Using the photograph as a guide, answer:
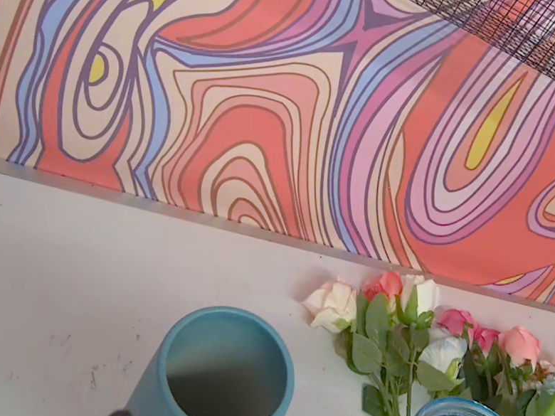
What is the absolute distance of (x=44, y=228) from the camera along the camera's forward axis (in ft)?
1.842

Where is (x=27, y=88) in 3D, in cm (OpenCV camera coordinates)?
(-26.4, -12.5, 57.7)

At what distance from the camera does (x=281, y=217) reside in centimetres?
69.0

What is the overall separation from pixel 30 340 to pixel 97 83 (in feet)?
0.841

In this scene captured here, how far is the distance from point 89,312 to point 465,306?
0.511 metres

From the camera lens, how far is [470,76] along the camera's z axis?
0.566 m

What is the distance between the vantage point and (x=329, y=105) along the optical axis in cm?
59.1

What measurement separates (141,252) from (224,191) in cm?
13.2

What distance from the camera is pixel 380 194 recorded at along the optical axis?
673 millimetres

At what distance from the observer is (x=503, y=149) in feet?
2.070

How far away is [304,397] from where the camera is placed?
0.518 metres

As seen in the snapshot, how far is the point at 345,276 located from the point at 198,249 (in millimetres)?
199

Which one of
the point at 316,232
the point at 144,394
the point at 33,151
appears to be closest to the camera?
the point at 144,394

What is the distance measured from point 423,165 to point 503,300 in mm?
319

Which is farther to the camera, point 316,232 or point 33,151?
point 316,232

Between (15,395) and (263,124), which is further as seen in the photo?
(263,124)

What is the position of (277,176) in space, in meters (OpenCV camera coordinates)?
(0.006, -0.041, 0.650)

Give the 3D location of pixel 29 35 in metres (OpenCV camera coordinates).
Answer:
(-0.248, -0.170, 0.542)

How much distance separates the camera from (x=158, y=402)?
0.795ft

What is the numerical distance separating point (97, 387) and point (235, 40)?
1.132ft

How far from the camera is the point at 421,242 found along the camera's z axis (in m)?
0.729

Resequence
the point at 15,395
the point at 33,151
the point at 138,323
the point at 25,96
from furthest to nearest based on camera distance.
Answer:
the point at 33,151 > the point at 25,96 > the point at 138,323 > the point at 15,395
